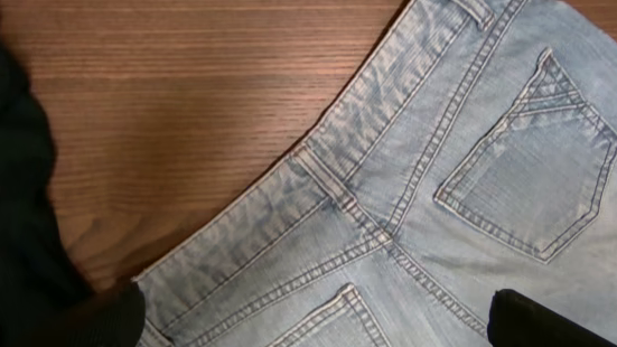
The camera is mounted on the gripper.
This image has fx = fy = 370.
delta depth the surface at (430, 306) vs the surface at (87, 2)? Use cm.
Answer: Approx. 5.1 centimetres
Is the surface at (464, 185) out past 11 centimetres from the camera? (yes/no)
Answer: Yes
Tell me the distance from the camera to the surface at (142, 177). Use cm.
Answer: Approx. 24.6 centimetres
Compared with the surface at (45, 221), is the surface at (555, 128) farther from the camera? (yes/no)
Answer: Yes
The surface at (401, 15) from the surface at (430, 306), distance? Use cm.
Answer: Approx. 22.0 centimetres
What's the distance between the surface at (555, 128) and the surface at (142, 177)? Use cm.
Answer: Approx. 31.0 centimetres
